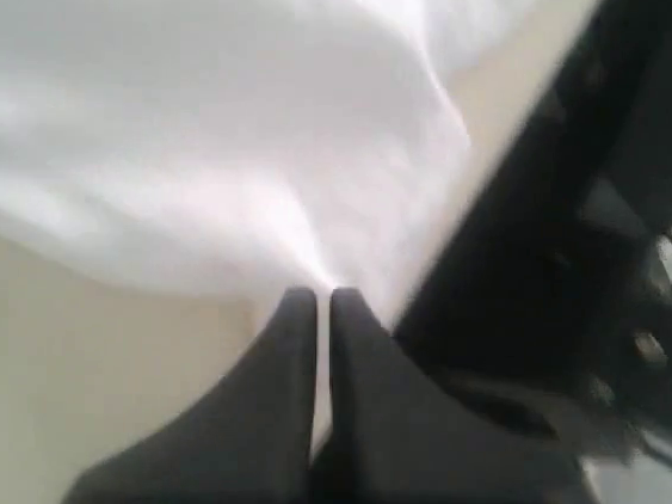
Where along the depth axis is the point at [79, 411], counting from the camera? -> 0.162m
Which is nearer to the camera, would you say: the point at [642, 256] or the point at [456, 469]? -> the point at [456, 469]
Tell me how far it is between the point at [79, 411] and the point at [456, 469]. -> 0.130m
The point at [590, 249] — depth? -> 0.281m
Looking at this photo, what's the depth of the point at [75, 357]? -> 0.157m
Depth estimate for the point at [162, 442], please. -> 0.066m
